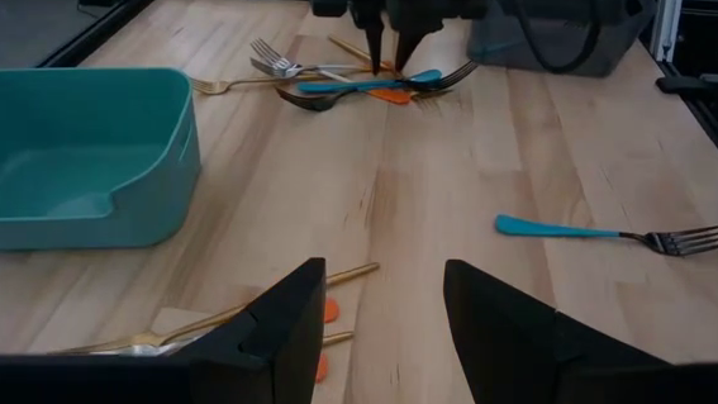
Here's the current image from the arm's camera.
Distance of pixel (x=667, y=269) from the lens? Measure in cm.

31.3 centimetres.

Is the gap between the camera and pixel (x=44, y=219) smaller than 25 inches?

Yes.

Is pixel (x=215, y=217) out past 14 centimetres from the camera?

Yes.

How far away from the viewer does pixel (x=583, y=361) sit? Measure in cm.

5.8 centimetres.

